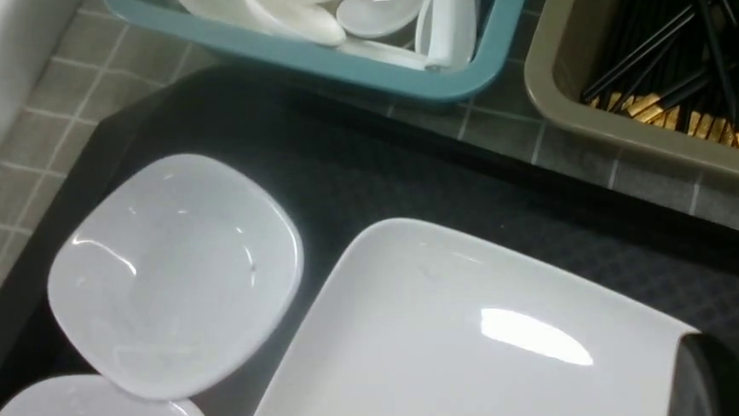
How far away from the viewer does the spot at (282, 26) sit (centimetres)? 41.4
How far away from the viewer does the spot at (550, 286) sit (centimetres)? 41.7
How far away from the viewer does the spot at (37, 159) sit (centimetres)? 50.3
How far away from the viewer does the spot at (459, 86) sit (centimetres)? 38.8
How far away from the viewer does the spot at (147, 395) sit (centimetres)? 41.1
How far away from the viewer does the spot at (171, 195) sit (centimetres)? 45.6
